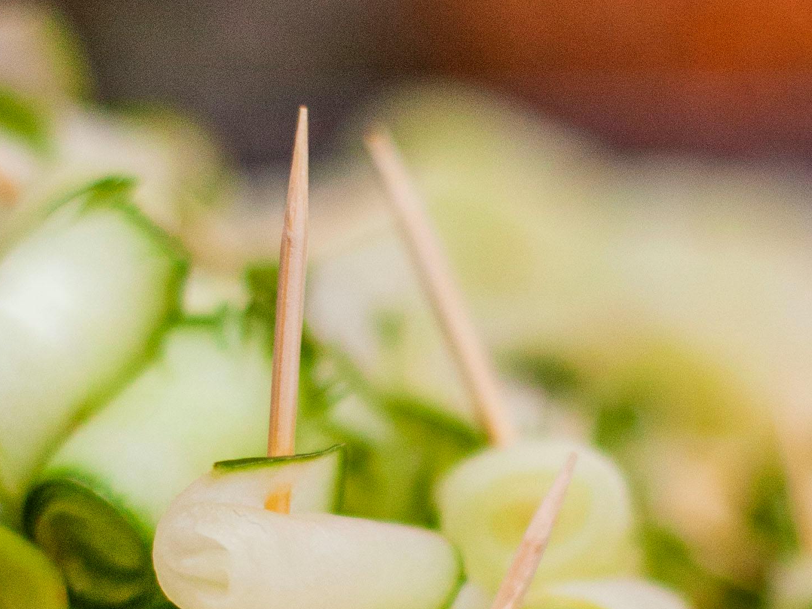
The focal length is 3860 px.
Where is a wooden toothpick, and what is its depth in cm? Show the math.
Pixel: (289, 317)
Edges: (280, 508), (301, 110)
Apparent size = √((301 - 280)² + (508 - 110)²) = 399 px
True size ≈ 4.3 cm
Depth = focal length × true size / apparent size = 3860 × 4.3 / 399 = 41.6 cm
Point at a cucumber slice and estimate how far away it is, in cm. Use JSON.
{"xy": [10, 361], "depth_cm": 42.1}
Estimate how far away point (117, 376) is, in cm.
43.3
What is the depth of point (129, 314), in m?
0.434
